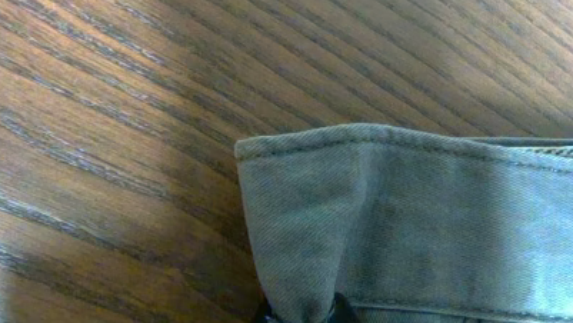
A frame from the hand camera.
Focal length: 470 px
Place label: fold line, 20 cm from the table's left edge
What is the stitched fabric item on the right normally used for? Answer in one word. Wearing
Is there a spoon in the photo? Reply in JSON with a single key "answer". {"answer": "no"}
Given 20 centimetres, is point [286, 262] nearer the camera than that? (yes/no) yes
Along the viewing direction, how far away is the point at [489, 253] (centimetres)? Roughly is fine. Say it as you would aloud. eleven centimetres
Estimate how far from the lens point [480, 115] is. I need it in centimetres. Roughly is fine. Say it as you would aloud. twelve centimetres
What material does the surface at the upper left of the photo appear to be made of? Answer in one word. Wood
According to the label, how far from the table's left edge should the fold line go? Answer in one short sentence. The fold line should go 20 cm from the table's left edge.
